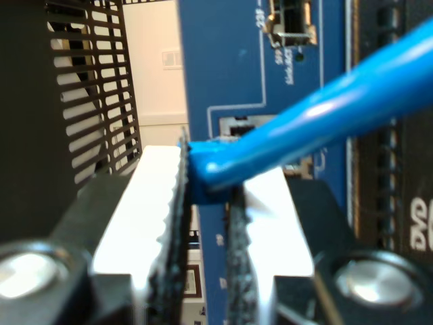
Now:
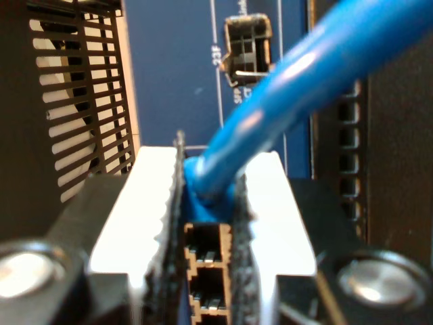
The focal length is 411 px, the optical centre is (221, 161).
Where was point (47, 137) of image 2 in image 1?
[62, 119]
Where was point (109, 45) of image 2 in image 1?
[115, 30]
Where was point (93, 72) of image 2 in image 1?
[101, 56]
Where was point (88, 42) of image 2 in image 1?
[95, 27]
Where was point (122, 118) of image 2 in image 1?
[128, 104]
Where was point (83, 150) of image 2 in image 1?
[94, 134]
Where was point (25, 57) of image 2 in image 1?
[40, 40]
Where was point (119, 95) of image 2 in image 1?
[125, 81]
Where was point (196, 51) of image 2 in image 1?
[241, 15]
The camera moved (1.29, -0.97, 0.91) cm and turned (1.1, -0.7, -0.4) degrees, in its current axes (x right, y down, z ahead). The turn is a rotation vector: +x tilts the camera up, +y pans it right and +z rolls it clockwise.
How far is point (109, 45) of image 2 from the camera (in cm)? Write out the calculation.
Same point in image 1: (115, 30)
Lens distortion: small
Corrected for the turn = (115, 30) rotated by (-1.1, 0.7, 0.4) degrees = (122, 38)
Disparity in x = 122 - 109 = 13 px
Pixels from centre = 122 - 221 = -99 px
Depth = (focal length · move right - pixels from centre · move ahead) / disparity = (411 · 1.29 - (-99) · 0.91) / 13 = (530.19 - (-90.09)) / 13 = 620.28 / 13 = 47.7 cm
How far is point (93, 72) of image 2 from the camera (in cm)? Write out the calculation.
Same point in image 1: (101, 56)
Lens distortion: small
Corrected for the turn = (101, 56) rotated by (-1.1, 0.7, 0.4) degrees = (108, 64)
Disparity in x = 108 - 93 = 15 px
Pixels from centre = 108 - 221 = -113 px
Depth = (focal length · move right - pixels from centre · move ahead) / disparity = (411 · 1.29 - (-113) · 0.91) / 15 = (530.19 - (-102.83)) / 15 = 633.02 / 15 = 42.2 cm
